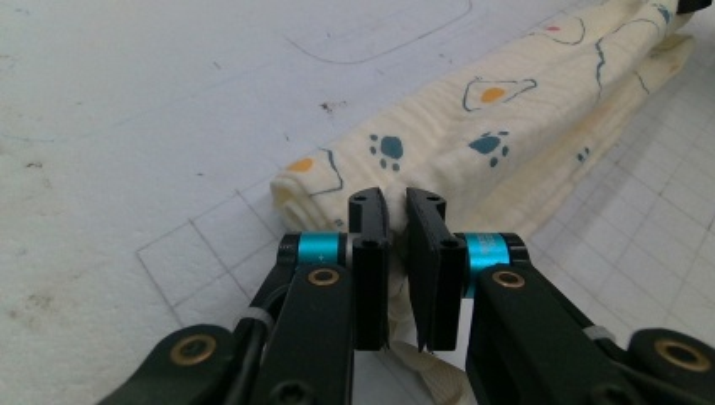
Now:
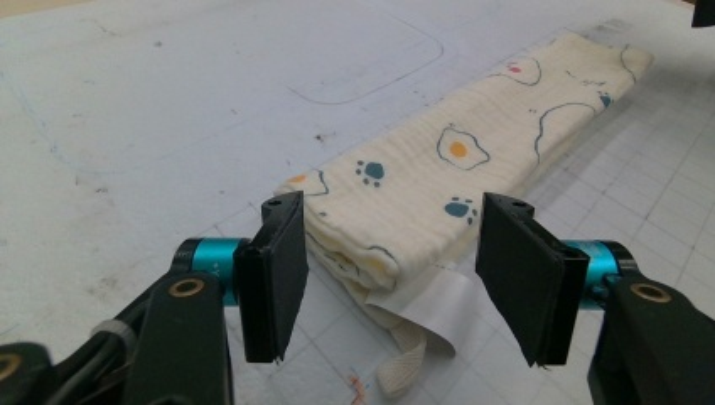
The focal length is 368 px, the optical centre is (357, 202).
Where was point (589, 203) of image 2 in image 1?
[644, 206]
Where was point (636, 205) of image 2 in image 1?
[696, 210]
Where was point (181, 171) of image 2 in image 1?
[146, 143]
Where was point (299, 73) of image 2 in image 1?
[300, 20]
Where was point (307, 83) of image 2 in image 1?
[310, 34]
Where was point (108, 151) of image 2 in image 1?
[46, 109]
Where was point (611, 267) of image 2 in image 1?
on the gripper
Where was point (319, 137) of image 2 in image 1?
[325, 106]
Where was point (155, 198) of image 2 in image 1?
[110, 179]
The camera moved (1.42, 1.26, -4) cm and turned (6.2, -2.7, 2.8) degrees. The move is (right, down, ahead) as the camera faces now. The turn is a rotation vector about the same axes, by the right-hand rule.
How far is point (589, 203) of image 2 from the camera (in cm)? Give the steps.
Same point in image 1: (644, 206)
Lens distortion: small
With the camera's turn undone = (644, 206) rotated by (-6.2, 2.7, -2.8) degrees = (675, 232)
Disparity in x = 675 − 589 = 86 px
Pixels from centre = 675 − 357 = 318 px
Depth = (focal length × move right − pixels from centre × move ahead) / disparity = (368 × 1.42 − 318 × (-4)) / 86 = (522.56 − (-1272)) / 86 = 1794.56 / 86 = 20.9 cm
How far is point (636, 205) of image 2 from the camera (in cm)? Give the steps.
Same point in image 1: (696, 210)
Lens distortion: small
With the camera's turn undone = (696, 210) rotated by (-6.2, 2.7, -2.8) degrees = (733, 233)
Disparity in x = 733 − 636 = 97 px
Pixels from centre = 733 − 357 = 376 px
Depth = (focal length × move right − pixels from centre × move ahead) / disparity = (368 × 1.42 − 376 × (-4)) / 97 = (522.56 − (-1504)) / 97 = 2026.56 / 97 = 20.9 cm
